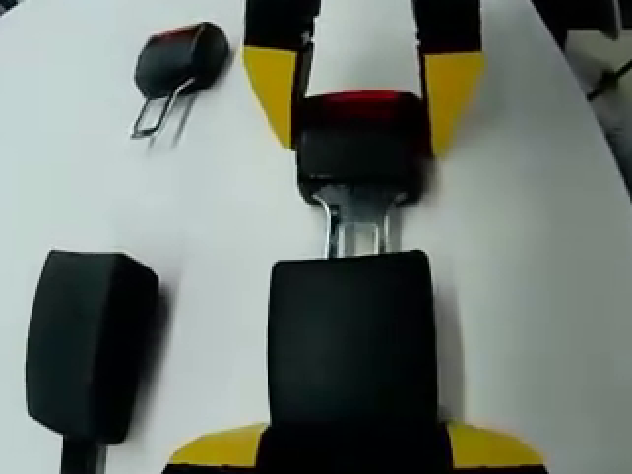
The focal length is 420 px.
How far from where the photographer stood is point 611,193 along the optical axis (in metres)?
0.140

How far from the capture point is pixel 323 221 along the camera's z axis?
0.529 feet

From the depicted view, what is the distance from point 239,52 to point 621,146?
0.711 feet

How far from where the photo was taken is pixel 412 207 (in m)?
0.156

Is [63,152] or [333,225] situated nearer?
[333,225]

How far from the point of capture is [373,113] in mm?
154

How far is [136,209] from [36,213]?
80 mm

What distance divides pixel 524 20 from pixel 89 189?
0.870 feet

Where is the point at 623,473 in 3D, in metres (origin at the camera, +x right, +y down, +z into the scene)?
(0.099, 0.080, 0.093)

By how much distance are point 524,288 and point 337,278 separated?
0.070 metres

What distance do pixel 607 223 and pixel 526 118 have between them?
0.061 meters

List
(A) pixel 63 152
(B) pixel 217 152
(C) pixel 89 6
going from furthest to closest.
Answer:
(C) pixel 89 6
(A) pixel 63 152
(B) pixel 217 152

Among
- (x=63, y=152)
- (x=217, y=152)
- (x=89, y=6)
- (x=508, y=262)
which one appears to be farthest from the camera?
(x=89, y=6)

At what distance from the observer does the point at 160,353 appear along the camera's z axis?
0.149m

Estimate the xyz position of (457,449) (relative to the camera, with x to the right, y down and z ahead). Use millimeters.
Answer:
(33, 51, 85)

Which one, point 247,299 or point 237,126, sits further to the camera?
point 237,126

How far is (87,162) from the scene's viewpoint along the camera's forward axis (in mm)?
212

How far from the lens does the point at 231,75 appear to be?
0.218 m

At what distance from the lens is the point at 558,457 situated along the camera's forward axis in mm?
103

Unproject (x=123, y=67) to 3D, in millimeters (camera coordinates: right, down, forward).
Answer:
(-138, -117, 253)

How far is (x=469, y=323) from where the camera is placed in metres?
0.131

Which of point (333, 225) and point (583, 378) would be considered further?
point (333, 225)

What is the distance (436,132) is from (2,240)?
0.246 m
